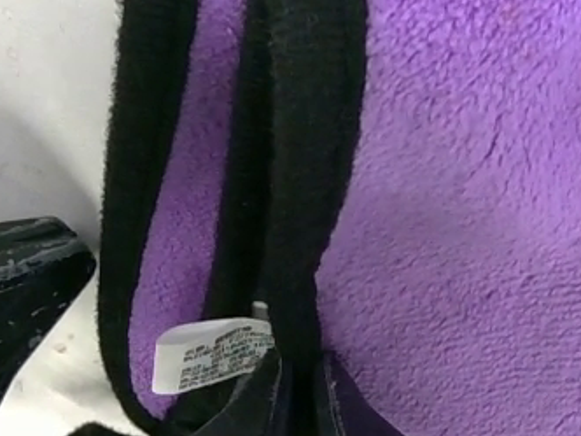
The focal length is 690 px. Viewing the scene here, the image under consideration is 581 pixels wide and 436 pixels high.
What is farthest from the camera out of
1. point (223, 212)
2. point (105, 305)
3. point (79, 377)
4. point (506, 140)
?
point (79, 377)

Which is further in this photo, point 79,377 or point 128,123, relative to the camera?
point 79,377

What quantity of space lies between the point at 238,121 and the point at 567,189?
5.2 centimetres

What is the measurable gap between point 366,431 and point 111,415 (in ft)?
0.34

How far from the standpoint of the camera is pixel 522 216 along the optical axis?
0.11m

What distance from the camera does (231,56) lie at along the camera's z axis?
10.9 cm

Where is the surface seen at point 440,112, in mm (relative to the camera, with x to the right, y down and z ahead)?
(21, -14, 97)

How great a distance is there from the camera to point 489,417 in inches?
5.17

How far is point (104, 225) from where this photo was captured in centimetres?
13.3

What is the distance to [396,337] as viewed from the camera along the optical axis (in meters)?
0.13

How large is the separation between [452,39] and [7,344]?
9.6 centimetres

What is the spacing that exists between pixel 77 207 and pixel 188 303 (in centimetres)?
3.2

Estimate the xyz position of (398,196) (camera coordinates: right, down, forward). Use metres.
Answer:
(0.017, -0.003, 0.109)

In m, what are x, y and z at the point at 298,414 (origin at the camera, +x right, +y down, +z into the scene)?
(0.002, 0.038, 0.133)

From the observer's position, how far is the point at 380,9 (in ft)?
0.30

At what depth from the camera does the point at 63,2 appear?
0.414 feet

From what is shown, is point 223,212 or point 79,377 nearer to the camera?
point 223,212

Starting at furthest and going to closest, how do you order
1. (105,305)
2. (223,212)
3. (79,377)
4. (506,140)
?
(79,377) > (105,305) > (223,212) > (506,140)

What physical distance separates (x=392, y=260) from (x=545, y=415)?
4.4cm

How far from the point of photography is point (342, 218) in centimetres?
11.3

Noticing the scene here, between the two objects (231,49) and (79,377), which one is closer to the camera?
(231,49)

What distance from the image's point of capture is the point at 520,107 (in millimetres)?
96

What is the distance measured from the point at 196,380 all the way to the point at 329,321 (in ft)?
0.10
